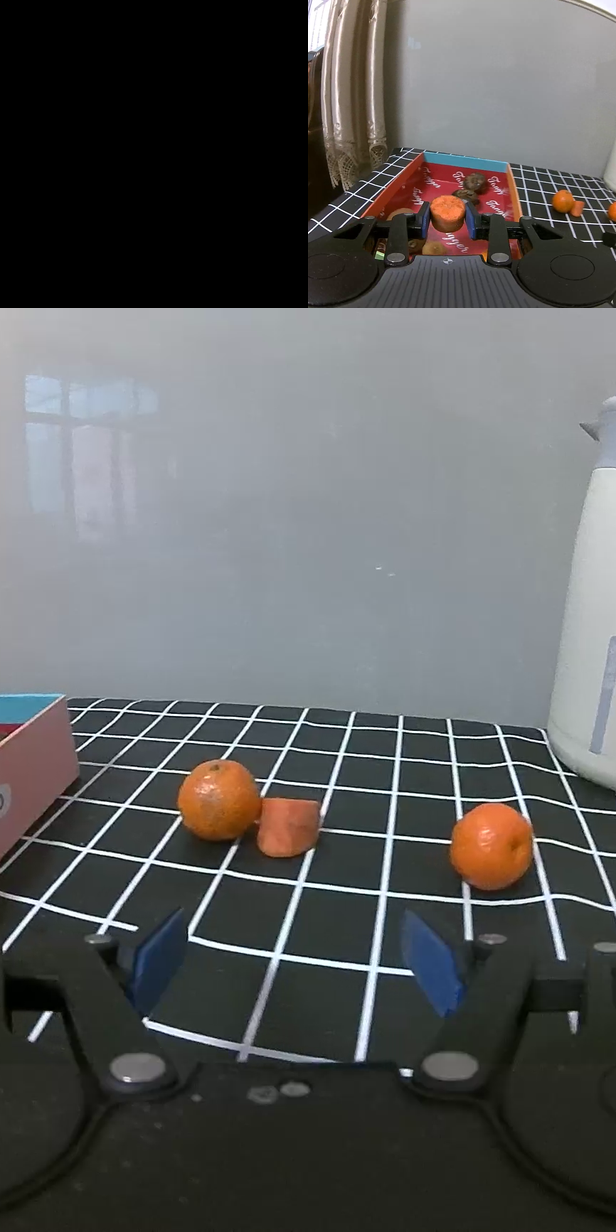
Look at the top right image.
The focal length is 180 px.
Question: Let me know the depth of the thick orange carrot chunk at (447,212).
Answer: 0.124 m

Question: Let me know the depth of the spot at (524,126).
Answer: 0.465 m

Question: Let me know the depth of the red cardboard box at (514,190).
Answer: 0.236 m

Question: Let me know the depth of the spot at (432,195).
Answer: 0.298 m

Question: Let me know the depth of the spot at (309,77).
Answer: 0.417 m

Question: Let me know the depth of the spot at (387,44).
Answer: 0.470 m

